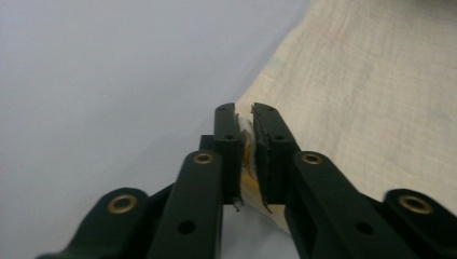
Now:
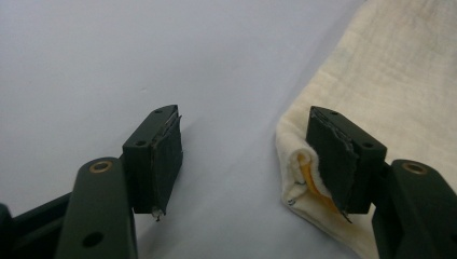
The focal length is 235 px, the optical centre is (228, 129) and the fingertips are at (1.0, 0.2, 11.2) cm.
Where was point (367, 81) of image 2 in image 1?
[299, 84]
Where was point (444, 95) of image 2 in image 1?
[352, 101]
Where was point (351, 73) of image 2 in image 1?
[286, 77]
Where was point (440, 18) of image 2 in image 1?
[351, 42]
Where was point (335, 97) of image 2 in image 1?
[275, 95]
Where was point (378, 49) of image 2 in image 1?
[305, 60]
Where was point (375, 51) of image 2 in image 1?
[303, 62]
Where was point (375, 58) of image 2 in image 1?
[304, 67]
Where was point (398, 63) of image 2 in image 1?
[321, 72]
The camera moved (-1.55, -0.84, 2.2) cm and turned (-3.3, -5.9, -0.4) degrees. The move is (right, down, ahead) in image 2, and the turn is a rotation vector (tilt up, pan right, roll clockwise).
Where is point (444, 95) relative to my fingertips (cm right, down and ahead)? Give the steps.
Same point in image 1: (352, 101)
Lens distortion: small
With the camera's turn undone = (352, 101) rotated by (3.3, 5.9, 0.4) degrees = (386, 86)
Parallax in x = 386 − 444 = -58 px
Pixels from centre = 386 − 228 = 158 px
Depth = (focal length × move right − pixels from centre × move ahead) / parallax = (235 × (-1.55) − 158 × 2.2) / (-58) = (-364.25 − 347.6) / (-58) = -711.85 / (-58) = 12.3 cm
Right of the camera = (x − centre x) × depth / focal length = (444 − 228) × 12.3 / 235 = 11.3 cm
Down from the camera = (y − centre y) × depth / focal length = (95 − 129) × 12.3 / 235 = -1.8 cm
Offset = (right, down, depth) − fingertips = (11.3, -1.8, 12.3) − (1.0, 0.2, 11.2) = (10.3, -2.0, 1.1) cm
Between the fingers? no
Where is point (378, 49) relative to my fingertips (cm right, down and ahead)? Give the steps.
Same point in image 1: (305, 60)
Lens distortion: small
With the camera's turn undone = (305, 60) rotated by (3.3, 5.9, 0.4) degrees = (335, 42)
Parallax in x = 335 − 378 = -43 px
Pixels from centre = 335 − 228 = 107 px
Depth = (focal length × move right − pixels from centre × move ahead) / parallax = (235 × (-1.55) − 107 × 2.2) / (-43) = (-364.25 − 235.4) / (-43) = -599.65 / (-43) = 13.9 cm
Right of the camera = (x − centre x) × depth / focal length = (378 − 228) × 13.9 / 235 = 8.9 cm
Down from the camera = (y − centre y) × depth / focal length = (49 − 129) × 13.9 / 235 = -4.7 cm
Offset = (right, down, depth) − fingertips = (8.9, -4.7, 13.9) − (1.0, 0.2, 11.2) = (7.9, -4.9, 2.7) cm
Between the fingers? no
